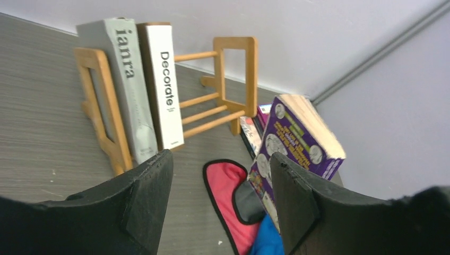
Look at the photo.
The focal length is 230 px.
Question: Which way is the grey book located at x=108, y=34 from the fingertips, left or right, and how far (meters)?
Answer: Left by 0.15 meters

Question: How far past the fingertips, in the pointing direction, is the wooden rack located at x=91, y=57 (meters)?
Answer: 0.22 meters

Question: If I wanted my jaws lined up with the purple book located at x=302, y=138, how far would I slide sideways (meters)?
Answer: Right by 0.10 meters

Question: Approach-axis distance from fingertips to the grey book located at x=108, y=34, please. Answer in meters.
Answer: 0.21 meters

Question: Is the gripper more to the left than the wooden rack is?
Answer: No

